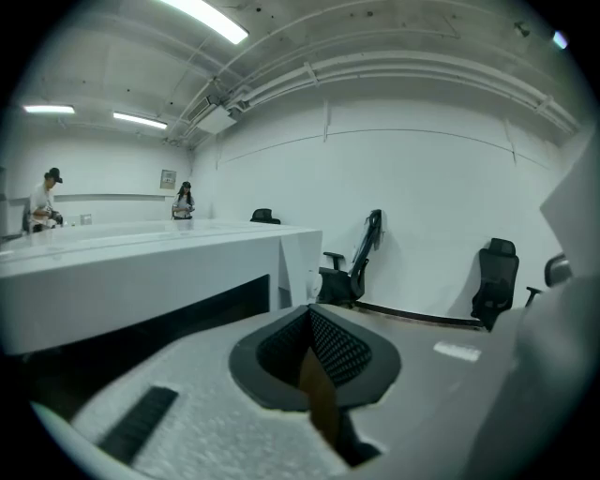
[request] How do the spot at (224, 118) and the spot at (345, 217) compare, which is closer to the camera?
[reply] Should be the spot at (345, 217).
[request] How do the spot at (337, 232) and the spot at (262, 147) compare, which is closer to the camera?
[reply] Should be the spot at (337, 232).
[request] How do the spot at (393, 128) and the spot at (271, 187) compare, which is closer to the camera?
[reply] Should be the spot at (393, 128).
[request] the depth at the spot at (267, 222)?
[reply] Close to 191 centimetres.
